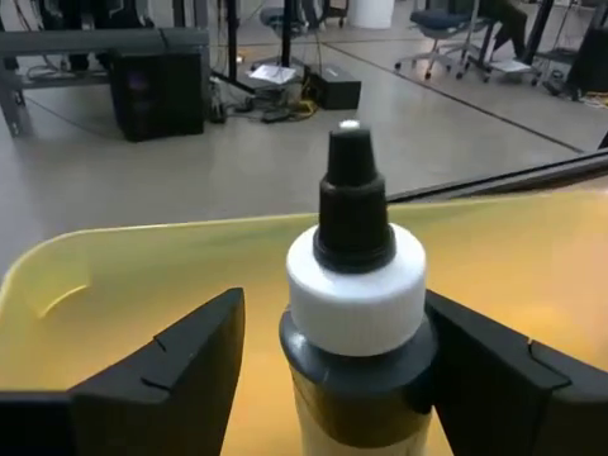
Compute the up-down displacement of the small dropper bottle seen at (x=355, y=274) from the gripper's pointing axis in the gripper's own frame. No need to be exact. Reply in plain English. You need 2 centimetres up.
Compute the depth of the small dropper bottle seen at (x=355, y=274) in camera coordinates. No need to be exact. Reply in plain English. Depth: 7 centimetres.
